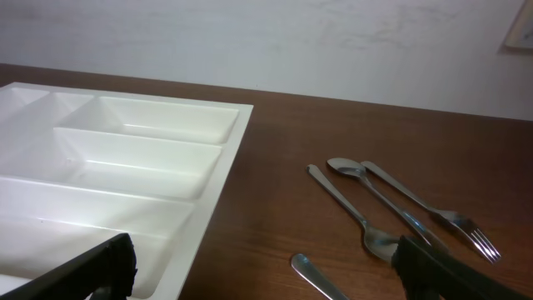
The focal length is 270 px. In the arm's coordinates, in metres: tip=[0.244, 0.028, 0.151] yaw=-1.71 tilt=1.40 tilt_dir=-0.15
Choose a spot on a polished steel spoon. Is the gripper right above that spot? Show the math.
Polished steel spoon: pixel (380, 242)
Spot straight below the gripper: below the picture
Offset right in the picture ≈ 0.127 m
Offset up in the picture ≈ 0.118 m
Picture right, in the arm's axes = (cos(yaw), sin(yaw)) = (cos(-1.71), sin(-1.71)) = (-0.139, -0.990)
Picture up, in the arm's axes = (-sin(yaw), cos(yaw)) = (0.990, -0.139)
Move = offset right × picture right + offset up × picture up = 0.127 × (-0.139, -0.990) + 0.118 × (0.990, -0.139) = (0.099, -0.142) m
Target = tip + move = (0.244, 0.028) + (0.099, -0.142) = (0.343, -0.114) m
Length of the move = √(0.099² + (-0.142)²) = 0.173 m
Lined up (within 0.02 m)? 0.173 ≥ 0.02, so no
